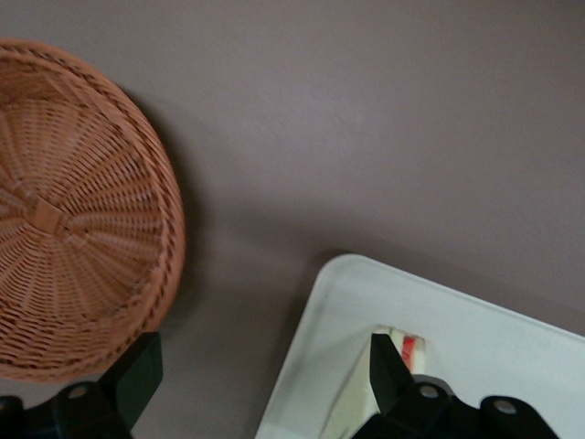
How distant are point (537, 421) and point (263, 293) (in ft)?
0.90

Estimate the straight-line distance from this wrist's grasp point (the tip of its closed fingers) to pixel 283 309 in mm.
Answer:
190

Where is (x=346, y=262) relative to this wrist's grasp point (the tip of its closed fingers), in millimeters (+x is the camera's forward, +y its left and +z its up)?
(172, -61, 16)

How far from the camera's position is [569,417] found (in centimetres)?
34.7

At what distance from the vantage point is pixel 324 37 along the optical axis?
311 millimetres

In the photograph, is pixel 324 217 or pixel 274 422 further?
pixel 274 422

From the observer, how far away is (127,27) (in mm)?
320

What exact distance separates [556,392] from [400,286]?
18.6 centimetres

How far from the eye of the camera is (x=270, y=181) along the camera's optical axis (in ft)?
1.09

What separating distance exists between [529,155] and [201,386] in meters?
0.39

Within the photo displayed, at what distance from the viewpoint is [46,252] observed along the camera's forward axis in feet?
1.13

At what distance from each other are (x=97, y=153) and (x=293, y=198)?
18.6 cm

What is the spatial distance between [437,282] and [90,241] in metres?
0.33

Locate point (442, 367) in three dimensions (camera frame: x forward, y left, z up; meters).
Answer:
(0.347, -0.145, -0.141)

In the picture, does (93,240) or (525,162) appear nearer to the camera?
(525,162)

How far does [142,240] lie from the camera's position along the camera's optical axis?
0.33 m

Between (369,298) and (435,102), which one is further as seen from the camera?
(369,298)

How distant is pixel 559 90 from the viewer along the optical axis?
0.999ft

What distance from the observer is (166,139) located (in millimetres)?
332

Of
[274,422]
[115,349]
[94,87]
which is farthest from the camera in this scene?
[274,422]

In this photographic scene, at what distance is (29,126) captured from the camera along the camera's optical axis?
32.7 centimetres

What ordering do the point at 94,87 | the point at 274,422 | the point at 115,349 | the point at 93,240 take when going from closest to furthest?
the point at 94,87 < the point at 115,349 < the point at 93,240 < the point at 274,422

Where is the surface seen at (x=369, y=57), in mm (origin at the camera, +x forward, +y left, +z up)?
(310, -66, 147)

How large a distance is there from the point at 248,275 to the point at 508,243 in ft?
0.81

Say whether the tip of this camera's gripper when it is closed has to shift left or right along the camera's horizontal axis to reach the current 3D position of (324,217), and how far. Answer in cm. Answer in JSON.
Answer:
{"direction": "right", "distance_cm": 4.0}

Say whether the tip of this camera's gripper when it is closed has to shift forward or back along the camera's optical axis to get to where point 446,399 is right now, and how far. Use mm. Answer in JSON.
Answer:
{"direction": "back", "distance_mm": 63}

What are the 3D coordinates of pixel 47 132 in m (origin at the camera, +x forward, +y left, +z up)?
(0.326, 0.229, 0.085)
